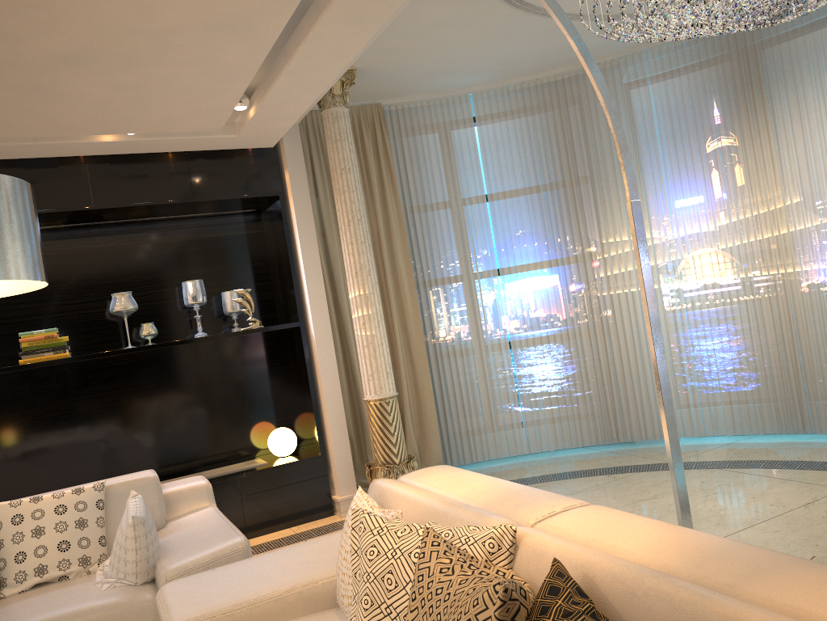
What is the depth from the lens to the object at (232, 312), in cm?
527.6
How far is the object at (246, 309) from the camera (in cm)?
507.2
